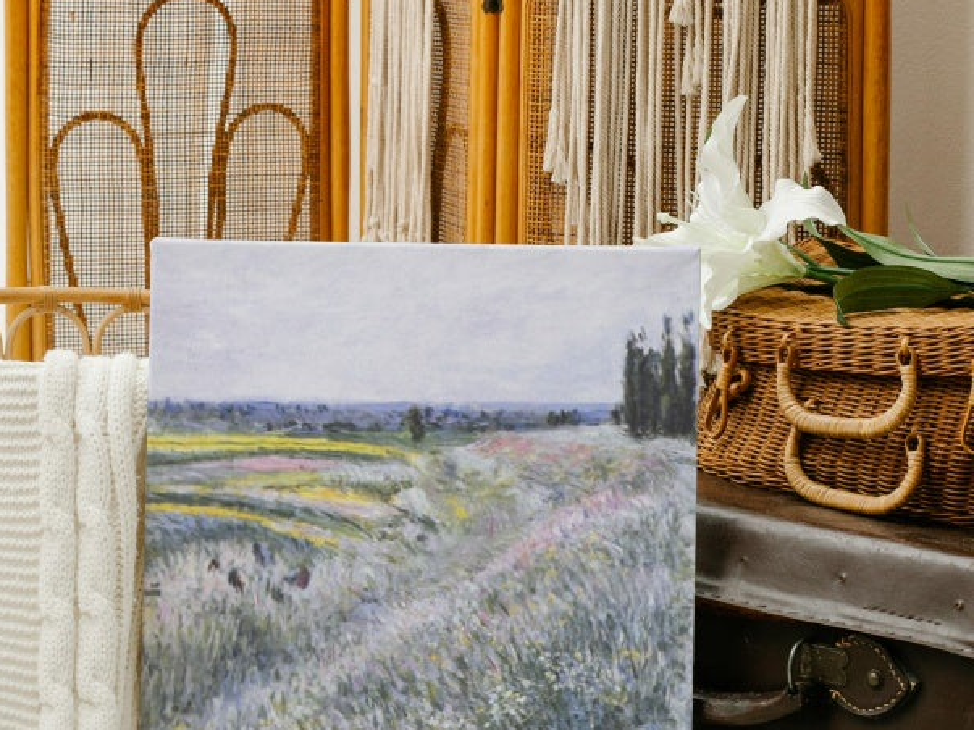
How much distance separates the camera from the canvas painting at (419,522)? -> roughly 2.23 metres
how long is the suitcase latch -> roughly 0.11 metres
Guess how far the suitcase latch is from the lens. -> roughly 2.25 metres
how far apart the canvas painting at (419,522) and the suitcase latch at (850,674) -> roughly 0.38 metres
